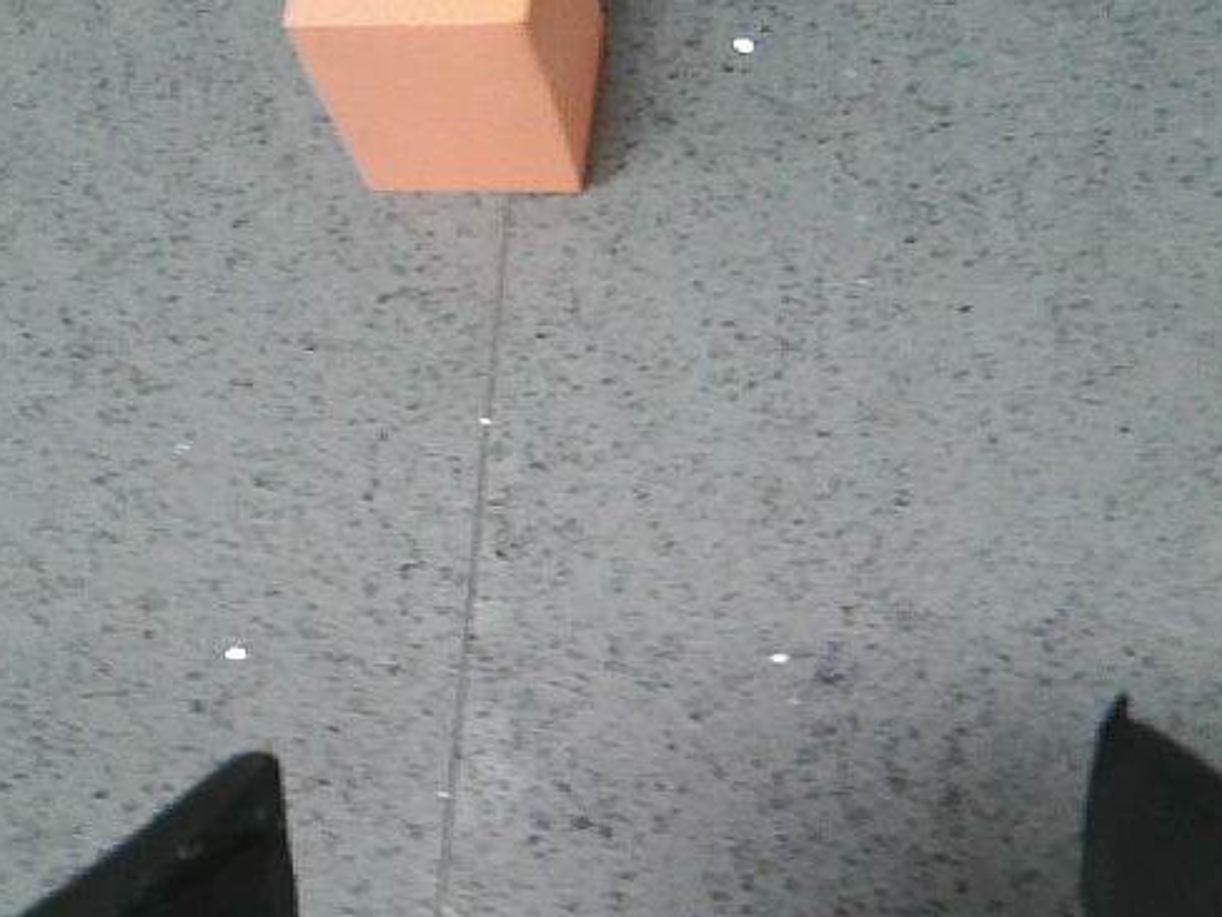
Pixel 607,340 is 0.0 inches above the floor.
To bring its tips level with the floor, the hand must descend 6.0 inches.
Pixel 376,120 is 1.1 inches above the floor.
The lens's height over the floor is 10.7 inches.
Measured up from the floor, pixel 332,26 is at 2.4 inches.
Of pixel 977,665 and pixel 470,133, pixel 470,133 is higher.
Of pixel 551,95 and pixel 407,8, pixel 551,95 is lower.
